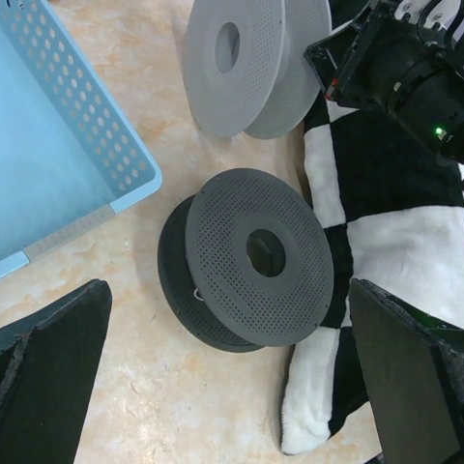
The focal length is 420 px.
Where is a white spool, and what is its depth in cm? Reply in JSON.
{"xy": [251, 86], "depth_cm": 44.5}
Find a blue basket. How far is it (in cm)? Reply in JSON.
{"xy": [33, 164], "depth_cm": 40.8}
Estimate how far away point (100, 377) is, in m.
0.381
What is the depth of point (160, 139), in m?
0.508
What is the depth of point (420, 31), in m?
0.342
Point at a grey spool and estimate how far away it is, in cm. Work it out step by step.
Location: (257, 250)
Endpoints: (214, 177), (304, 338)
Span in the image = sqrt((304 - 214)^2 + (338 - 177)^2) = 184 px
Physical span ≈ 19.6 cm
Depth = focal length * physical span / span in the image = 420 * 19.6 / 184 = 44.7 cm
